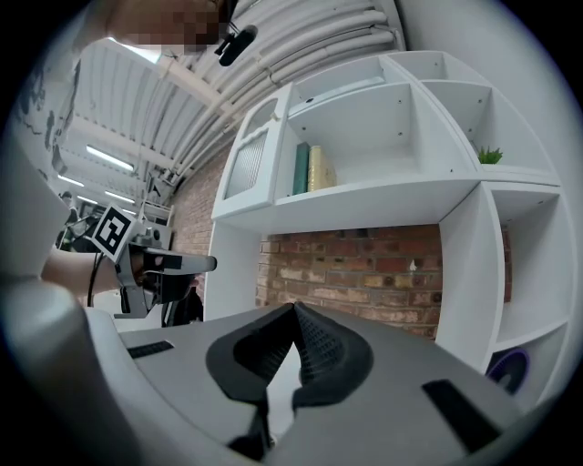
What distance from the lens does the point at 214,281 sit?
46.8cm

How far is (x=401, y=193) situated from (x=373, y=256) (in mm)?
319

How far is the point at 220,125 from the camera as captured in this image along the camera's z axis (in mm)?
1327

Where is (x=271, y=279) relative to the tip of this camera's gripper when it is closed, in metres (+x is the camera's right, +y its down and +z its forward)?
(-0.113, 0.187, 0.584)

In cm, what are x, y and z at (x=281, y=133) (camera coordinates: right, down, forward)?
(-4.1, -31.8, 37.8)

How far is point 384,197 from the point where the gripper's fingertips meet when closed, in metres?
0.25

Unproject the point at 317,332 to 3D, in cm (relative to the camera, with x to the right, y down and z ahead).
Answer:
(1.5, 6.2, 7.5)

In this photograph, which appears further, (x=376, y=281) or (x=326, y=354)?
(x=376, y=281)

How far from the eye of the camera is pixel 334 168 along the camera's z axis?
541 millimetres

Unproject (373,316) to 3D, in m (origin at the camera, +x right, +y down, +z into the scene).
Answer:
(0.289, 0.299, 0.414)

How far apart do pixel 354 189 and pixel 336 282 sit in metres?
0.40

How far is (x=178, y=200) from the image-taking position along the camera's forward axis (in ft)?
7.87

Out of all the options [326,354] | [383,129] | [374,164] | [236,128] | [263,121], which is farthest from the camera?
[236,128]

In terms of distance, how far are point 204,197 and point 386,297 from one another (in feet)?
6.18

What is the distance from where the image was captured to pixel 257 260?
659mm

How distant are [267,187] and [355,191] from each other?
0.678ft

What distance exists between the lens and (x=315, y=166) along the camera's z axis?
1.324 feet

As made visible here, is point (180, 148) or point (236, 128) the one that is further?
point (180, 148)

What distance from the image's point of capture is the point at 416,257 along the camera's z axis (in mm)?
384

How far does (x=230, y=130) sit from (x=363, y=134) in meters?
1.72

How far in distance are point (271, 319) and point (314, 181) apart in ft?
1.26

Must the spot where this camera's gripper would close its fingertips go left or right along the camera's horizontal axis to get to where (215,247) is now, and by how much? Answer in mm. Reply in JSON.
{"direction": "left", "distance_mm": 295}

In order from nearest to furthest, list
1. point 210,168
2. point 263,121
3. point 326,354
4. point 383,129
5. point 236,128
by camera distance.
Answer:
point 326,354 → point 383,129 → point 263,121 → point 236,128 → point 210,168

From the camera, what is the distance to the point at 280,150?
36.8 cm

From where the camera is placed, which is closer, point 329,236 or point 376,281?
point 376,281

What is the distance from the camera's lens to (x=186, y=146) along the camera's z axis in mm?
1729

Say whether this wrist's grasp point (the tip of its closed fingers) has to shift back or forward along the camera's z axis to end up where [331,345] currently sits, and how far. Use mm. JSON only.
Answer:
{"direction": "back", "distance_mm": 45}
